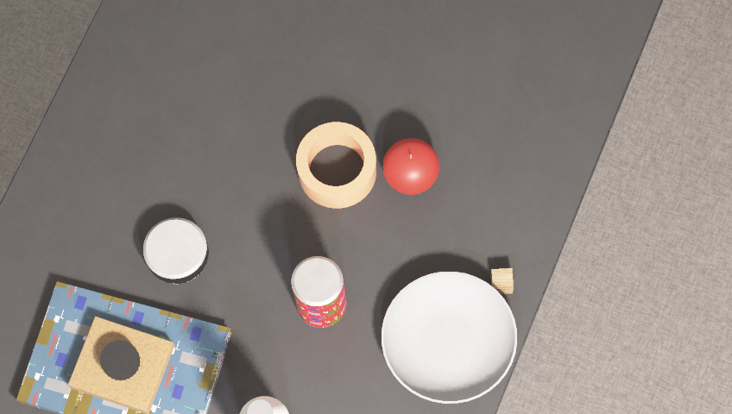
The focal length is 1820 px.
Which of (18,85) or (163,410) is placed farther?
(18,85)

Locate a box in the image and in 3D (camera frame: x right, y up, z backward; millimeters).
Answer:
[131, 388], at (-303, -235, -2362)

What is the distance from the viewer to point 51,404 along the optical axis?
2382mm

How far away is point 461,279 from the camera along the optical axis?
240.7 cm

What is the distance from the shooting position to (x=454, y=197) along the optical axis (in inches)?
97.48

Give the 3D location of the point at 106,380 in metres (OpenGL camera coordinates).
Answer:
(-0.336, -0.226, -2.366)

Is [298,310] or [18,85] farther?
[18,85]

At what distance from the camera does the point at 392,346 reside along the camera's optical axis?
239.2 cm

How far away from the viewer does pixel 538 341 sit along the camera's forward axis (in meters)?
3.33

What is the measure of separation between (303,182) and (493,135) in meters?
0.27

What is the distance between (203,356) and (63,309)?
0.20 metres

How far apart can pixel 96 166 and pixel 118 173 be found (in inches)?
1.30

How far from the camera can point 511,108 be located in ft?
8.25

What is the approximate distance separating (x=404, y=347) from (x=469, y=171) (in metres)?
0.26

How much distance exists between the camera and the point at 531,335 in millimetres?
3329

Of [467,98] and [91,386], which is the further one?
[467,98]

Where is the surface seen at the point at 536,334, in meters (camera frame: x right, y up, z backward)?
(0.311, -0.232, -3.330)

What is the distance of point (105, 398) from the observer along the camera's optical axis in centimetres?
236.3
